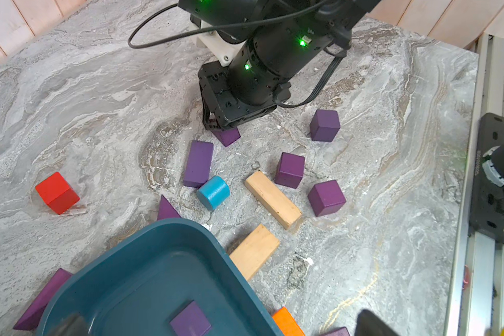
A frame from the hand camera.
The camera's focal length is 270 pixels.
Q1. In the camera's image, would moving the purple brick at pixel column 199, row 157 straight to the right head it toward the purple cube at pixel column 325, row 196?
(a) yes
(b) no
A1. (a)

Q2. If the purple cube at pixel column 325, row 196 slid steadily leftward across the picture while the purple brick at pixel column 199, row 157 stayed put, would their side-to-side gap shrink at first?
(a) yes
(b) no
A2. (a)

